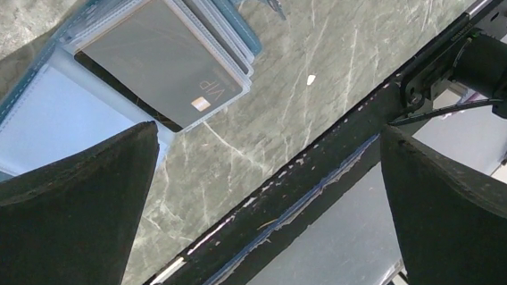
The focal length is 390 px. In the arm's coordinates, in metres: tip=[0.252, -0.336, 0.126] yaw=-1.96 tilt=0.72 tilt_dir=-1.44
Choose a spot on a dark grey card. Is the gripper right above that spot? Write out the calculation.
Dark grey card: at (151, 52)
Spot straight below the gripper: (175, 50)
Gap right in the image ≈ -0.012 m
Gap up in the image ≈ 0.000 m
Image right, in the arm's axes = (cos(yaw), sin(yaw)) = (cos(-1.96), sin(-1.96)) = (-0.379, -0.925)
Image up, in the arm's axes = (-sin(yaw), cos(yaw)) = (0.925, -0.379)
Move = gap right × image right + gap up × image up = -0.012 × (-0.379, -0.925) + 0.000 × (0.925, -0.379) = (0.005, 0.011) m
Goal = tip + move = (0.252, -0.336) + (0.005, 0.011) = (0.257, -0.325) m
Length of the move = √(0.005² + 0.011²) = 0.012 m
Lined up (within 0.02 m)? 0.012 < 0.02, so yes
